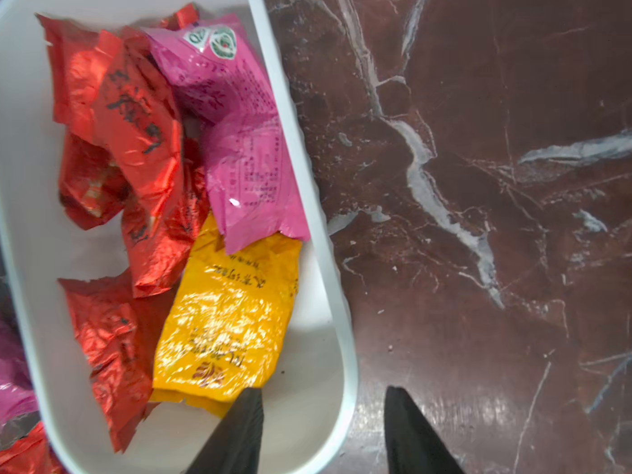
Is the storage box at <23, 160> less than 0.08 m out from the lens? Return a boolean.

False

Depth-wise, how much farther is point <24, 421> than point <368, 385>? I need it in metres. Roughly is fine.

0.07 m

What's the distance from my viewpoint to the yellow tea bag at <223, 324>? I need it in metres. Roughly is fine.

0.16 m

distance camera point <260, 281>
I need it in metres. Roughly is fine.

0.16 m

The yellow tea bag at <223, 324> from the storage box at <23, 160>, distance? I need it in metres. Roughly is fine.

0.14 m

